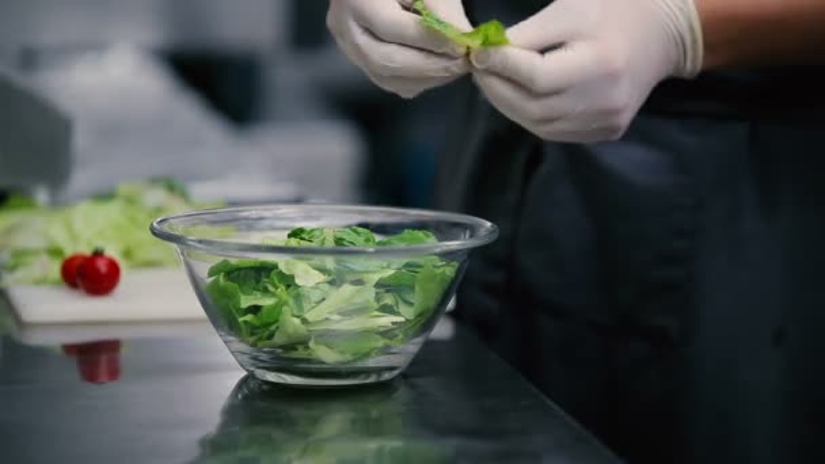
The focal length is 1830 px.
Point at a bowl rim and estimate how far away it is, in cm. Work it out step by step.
Location: (285, 250)
Edges: (149, 228), (497, 234)
Size in pixels = sqrt((497 - 149)^2 + (234 - 228)^2) = 348 px
Actual size ≈ 22.8 cm
Distance from the camera = focal length * actual size / size in pixels = 1830 * 22.8 / 348 = 119.9 cm
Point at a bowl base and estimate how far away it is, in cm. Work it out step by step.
Location: (326, 377)
Edges: (255, 377), (400, 372)
Size in pixels = sqrt((400 - 255)^2 + (377 - 372)^2) = 145 px
Actual size ≈ 9.6 cm
Distance from the camera = focal length * actual size / size in pixels = 1830 * 9.6 / 145 = 121.2 cm
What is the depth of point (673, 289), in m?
1.638
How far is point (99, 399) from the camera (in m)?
1.193
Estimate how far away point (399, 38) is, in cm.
136.6
